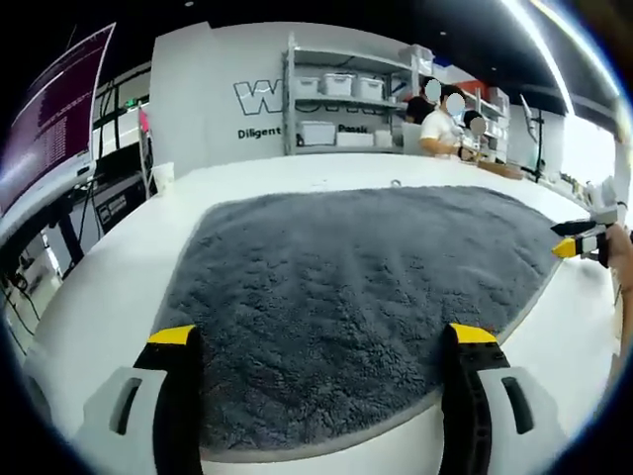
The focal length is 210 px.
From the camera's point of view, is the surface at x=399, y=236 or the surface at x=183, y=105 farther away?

surface at x=183, y=105

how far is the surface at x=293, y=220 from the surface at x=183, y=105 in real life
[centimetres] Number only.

260.3

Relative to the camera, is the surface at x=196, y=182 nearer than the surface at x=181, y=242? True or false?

False.

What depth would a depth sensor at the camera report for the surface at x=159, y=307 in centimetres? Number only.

12.3

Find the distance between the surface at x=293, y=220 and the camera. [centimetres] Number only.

25.0

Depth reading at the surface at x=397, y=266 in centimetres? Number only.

16.8

